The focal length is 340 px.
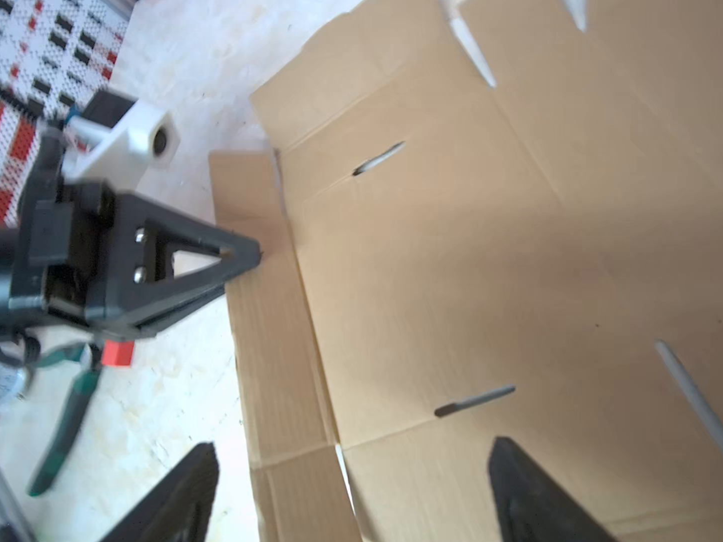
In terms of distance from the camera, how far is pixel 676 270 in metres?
0.142

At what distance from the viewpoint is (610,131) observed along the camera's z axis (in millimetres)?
165

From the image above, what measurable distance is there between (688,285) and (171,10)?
647 mm

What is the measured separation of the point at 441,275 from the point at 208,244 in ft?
0.452

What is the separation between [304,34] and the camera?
1.003ft

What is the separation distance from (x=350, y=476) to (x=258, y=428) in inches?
2.27

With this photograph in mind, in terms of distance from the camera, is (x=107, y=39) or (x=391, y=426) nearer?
(x=391, y=426)

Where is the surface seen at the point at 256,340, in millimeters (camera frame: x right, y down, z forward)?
(-64, 39, 200)

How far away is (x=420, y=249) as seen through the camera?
199 mm

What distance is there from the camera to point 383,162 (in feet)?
0.740

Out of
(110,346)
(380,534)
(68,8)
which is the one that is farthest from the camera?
(68,8)

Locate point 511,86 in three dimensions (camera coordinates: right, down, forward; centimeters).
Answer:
(8.5, -9.8, 19.5)

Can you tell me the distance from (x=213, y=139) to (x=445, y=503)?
35.5 centimetres

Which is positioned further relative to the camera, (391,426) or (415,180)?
(415,180)

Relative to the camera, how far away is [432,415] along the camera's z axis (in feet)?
0.577

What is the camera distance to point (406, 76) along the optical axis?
233 mm

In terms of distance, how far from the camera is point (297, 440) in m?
0.186

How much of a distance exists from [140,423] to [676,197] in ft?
1.332

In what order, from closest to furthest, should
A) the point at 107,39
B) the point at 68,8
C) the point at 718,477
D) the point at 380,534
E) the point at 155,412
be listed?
the point at 718,477 → the point at 380,534 → the point at 155,412 → the point at 68,8 → the point at 107,39

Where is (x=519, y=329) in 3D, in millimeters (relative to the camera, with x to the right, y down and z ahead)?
(76, 26, 165)

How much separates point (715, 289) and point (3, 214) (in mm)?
799

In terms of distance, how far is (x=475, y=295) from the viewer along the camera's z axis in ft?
0.586

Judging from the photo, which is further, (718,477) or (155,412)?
(155,412)
